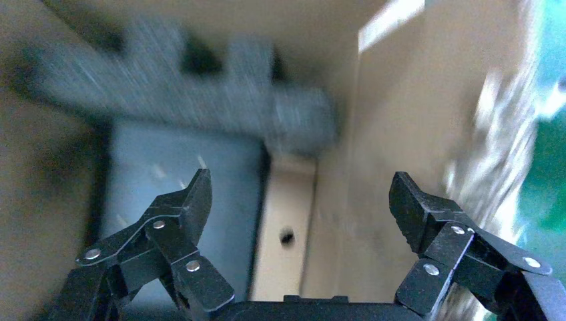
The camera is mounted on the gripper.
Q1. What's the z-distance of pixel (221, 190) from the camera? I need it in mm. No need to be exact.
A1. ~328 mm

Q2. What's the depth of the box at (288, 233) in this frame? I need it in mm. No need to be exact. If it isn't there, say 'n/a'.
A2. ~337 mm

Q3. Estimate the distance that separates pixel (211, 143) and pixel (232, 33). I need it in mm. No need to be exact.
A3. ~116 mm

